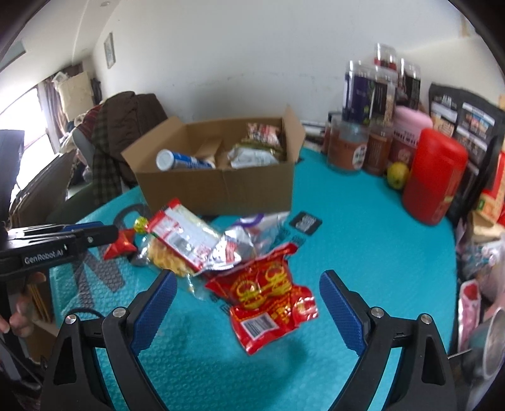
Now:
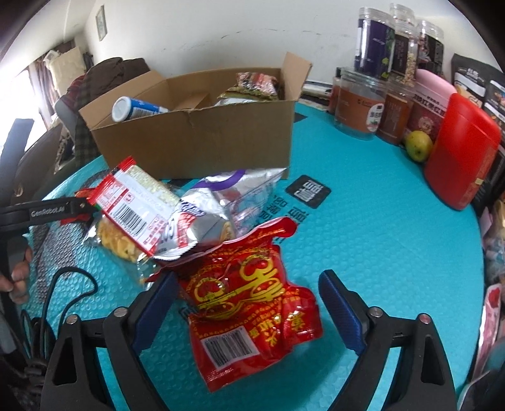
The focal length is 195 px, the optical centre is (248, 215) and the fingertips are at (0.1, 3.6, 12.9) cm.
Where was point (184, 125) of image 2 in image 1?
[217, 178]
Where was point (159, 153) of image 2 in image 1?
[195, 196]
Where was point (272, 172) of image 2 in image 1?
[281, 215]
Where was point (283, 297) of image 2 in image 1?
[290, 292]
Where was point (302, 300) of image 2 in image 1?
[303, 294]
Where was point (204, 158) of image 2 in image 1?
[230, 202]
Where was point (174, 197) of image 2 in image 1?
[213, 230]
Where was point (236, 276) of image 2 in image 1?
[262, 279]
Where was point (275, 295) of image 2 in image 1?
[286, 290]
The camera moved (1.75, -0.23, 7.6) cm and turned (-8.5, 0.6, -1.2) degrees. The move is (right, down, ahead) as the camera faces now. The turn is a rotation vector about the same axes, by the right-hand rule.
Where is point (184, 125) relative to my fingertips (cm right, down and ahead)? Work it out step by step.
Match in image 1: (217, 178)
Lens distortion: too large to triangulate
Estimated depth ≈ 15.3 cm
Right of the camera ≈ -5.8 cm
Down from the camera ≈ -8.0 cm
Offset = (right, down, depth) - fingertips = (-5.8, -8.0, 15.3) - (0.1, 3.6, 12.9) = (-5.9, -11.6, 2.4) cm
Is that point where the fingertips would close? no
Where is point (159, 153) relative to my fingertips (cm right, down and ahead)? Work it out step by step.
Match in image 1: (195, 196)
Lens distortion: too large to triangulate
Estimated depth ≈ 18.2 cm
Right of the camera ≈ -9.4 cm
Down from the camera ≈ -6.6 cm
Offset = (right, down, depth) - fingertips = (-9.4, -6.6, 18.2) - (0.1, 3.6, 12.9) = (-9.5, -10.2, 5.3) cm
Is that point where the fingertips would close? no
